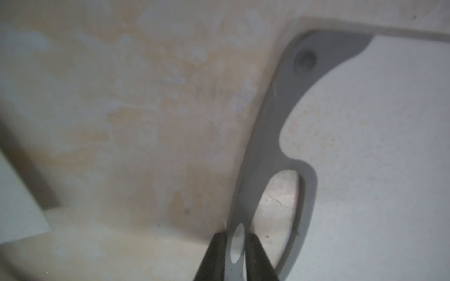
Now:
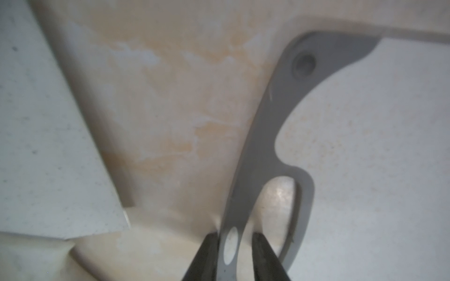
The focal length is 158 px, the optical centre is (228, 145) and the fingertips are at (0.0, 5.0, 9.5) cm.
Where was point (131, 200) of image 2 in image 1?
[56, 200]
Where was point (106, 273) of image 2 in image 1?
out of view
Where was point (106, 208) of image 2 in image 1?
[21, 211]
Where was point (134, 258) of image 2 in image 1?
[76, 264]
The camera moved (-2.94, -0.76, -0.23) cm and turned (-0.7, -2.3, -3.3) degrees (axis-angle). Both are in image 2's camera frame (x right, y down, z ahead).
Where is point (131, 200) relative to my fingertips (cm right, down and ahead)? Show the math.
Match in image 1: (56, 200)
Lens distortion: small
Corrected for the turn = (56, 200) rotated by (0.7, 2.3, 3.3) degrees = (67, 186)
Disparity in x = 67 - 131 = -64 px
Pixels from centre = 67 - 228 = -161 px
Depth = (focal length * move right - pixels from centre * move ahead) / disparity = (158 * (-2.94) - (-161) * (-0.23)) / (-64) = (-464.52 - 37.03) / (-64) = -501.55 / (-64) = 7.8 cm
Right of the camera ≈ -4.9 cm
Down from the camera ≈ 2.6 cm
From the fingertips = (right, down, depth) - fingertips = (-4.9, 2.6, 7.8) - (0.0, 5.0, 9.5) = (-4.9, -2.4, -1.7) cm
Between the fingers? no
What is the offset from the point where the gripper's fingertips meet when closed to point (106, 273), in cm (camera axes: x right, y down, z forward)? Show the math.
Match in image 1: out of view, so can't triangulate
Depth ≈ 10.1 cm
Right of the camera ≈ -7.9 cm
Down from the camera ≈ 7.7 cm
From the fingertips = (right, down, depth) - fingertips = (-7.9, 7.7, 10.1) - (0.0, 5.0, 9.5) = (-7.9, 2.7, 0.6) cm
Between the fingers? no
